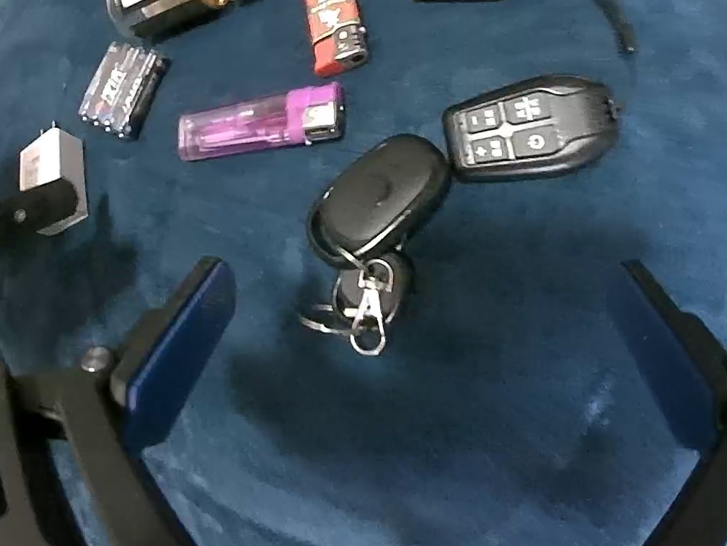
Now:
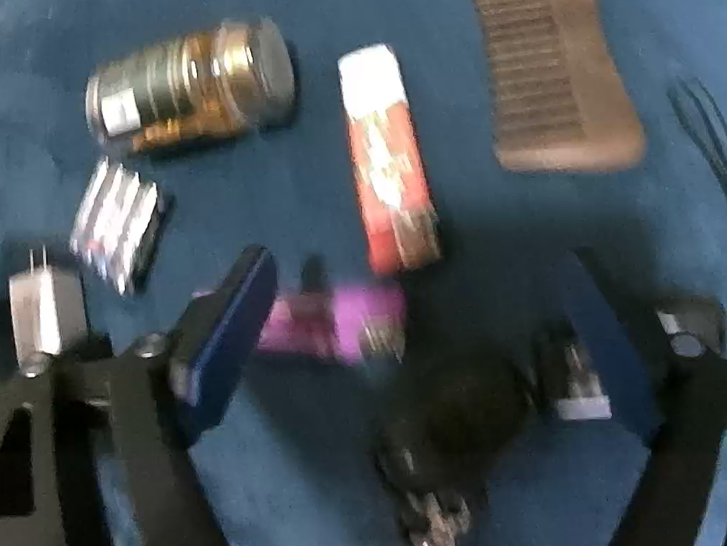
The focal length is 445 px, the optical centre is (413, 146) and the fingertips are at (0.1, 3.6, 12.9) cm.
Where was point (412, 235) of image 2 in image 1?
[346, 42]
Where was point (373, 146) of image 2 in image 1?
out of view
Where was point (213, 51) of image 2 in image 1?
out of view
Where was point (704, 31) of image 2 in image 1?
out of view
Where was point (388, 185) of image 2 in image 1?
[329, 13]
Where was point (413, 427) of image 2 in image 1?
[345, 195]
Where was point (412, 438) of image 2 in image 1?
[345, 205]
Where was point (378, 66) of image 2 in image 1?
out of view
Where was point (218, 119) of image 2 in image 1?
out of view
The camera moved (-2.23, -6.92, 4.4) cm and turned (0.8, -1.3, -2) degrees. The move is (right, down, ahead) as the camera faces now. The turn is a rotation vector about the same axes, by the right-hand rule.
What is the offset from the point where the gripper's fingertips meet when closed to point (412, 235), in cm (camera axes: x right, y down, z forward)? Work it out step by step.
Match in image 1: (346, 42)
Lens distortion: small
Corrected for the turn = (346, 42) rotated by (-0.8, 1.3, 2) degrees = (360, 47)
Parallax in y = 47 - 235 = -188 px
Pixels from centre = 47 - 146 = -99 px
Depth = (focal length * move down - pixels from centre * move ahead) / parallax = (445 * (-6.92) - (-99) * 4.4) / (-188) = (-3079.4 - (-435.6)) / (-188) = -2643.8 / (-188) = 14.1 cm
Right of the camera = (x - centre x) * depth / focal length = (412 - 413) * 14.1 / 445 = 0.0 cm
Down from the camera = (y - centre y) * depth / focal length = (235 - 146) * 14.1 / 445 = 2.8 cm
Offset = (right, down, depth) - fingertips = (0.0, 2.8, 14.1) - (0.1, 3.6, 12.9) = (-0.1, -0.8, 1.2) cm
Is that point where the fingertips would close? maybe
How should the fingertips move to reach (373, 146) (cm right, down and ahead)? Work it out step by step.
Match in image 1: out of view, so can't triangulate
Estimated depth: about 15.2 cm
Right of the camera = (x - centre x) * depth / focal length = (373 - 413) * 15.2 / 445 = -1.4 cm
Down from the camera = (y - centre y) * depth / focal length = (146 - 146) * 15.2 / 445 = 0.0 cm
Offset = (right, down, depth) - fingertips = (-1.4, 0.0, 15.2) - (0.1, 3.6, 12.9) = (-1.5, -3.6, 2.3) cm
Is that point where the fingertips would close? no
